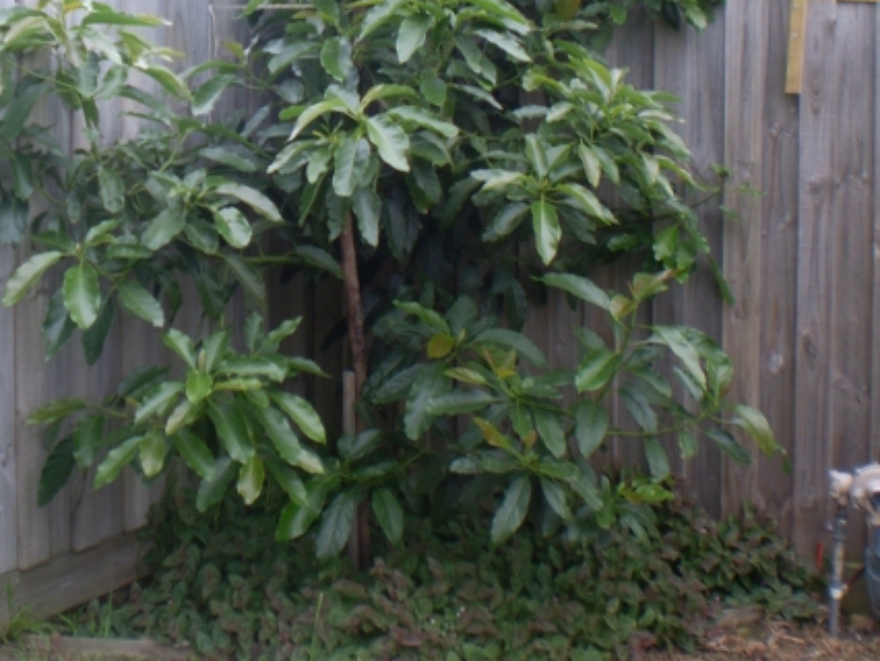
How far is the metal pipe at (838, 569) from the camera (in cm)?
319.9
